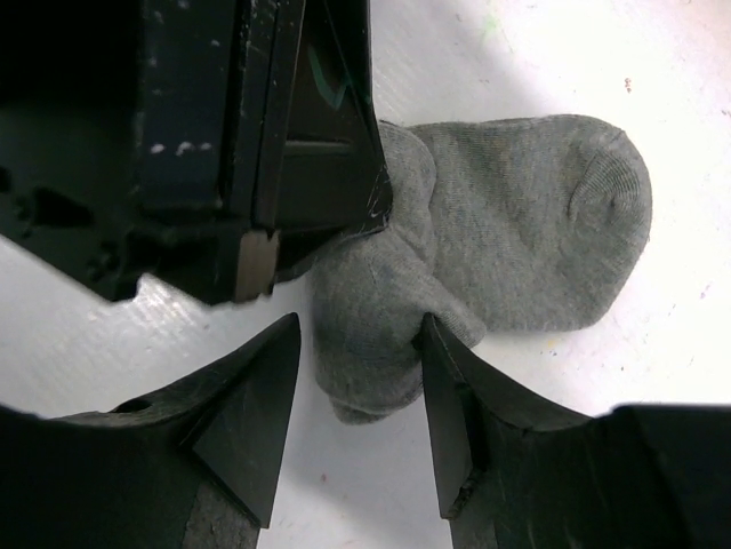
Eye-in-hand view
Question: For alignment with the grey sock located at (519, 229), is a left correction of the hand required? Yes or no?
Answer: no

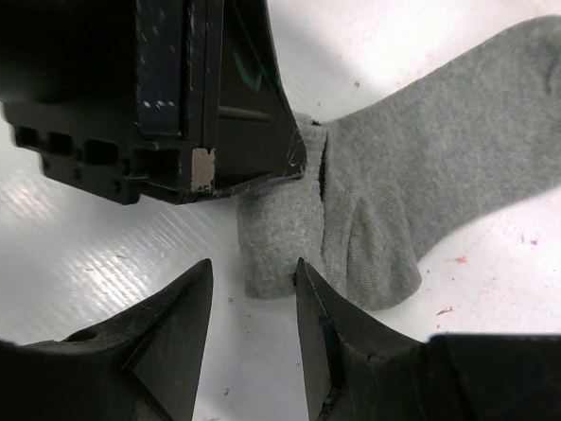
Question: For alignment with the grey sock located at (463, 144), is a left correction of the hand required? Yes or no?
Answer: no

